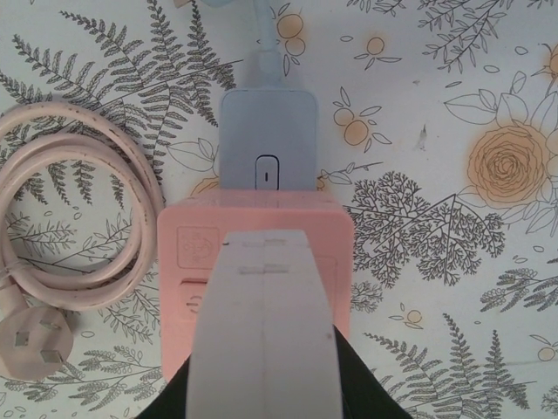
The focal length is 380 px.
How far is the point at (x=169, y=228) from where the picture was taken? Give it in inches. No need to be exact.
4 in
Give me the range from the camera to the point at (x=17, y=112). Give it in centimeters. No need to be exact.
19 cm
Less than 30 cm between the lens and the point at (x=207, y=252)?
Yes
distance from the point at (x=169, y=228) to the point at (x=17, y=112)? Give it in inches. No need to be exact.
6 in
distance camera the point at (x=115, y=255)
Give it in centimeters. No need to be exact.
20 cm
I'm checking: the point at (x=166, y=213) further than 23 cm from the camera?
No
